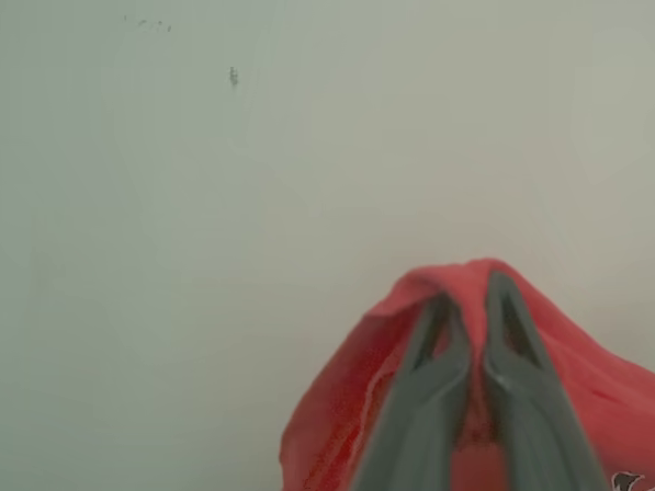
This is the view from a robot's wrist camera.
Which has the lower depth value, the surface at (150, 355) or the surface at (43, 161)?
In the comparison between the surface at (150, 355) and the surface at (43, 161), the closer to the camera is the surface at (43, 161).
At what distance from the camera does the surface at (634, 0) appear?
The surface at (634, 0) sits 0.311 m from the camera.
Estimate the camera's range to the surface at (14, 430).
The camera is separated from the surface at (14, 430) by 0.321 m.
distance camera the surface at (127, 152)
By my estimate, the surface at (127, 152) is 0.281 m from the camera.
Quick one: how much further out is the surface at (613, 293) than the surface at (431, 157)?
Depth-wise, the surface at (613, 293) exceeds the surface at (431, 157) by 0.081 m.
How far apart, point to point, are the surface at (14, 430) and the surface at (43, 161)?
A string stretched from the surface at (14, 430) to the surface at (43, 161) would measure 0.147 m.
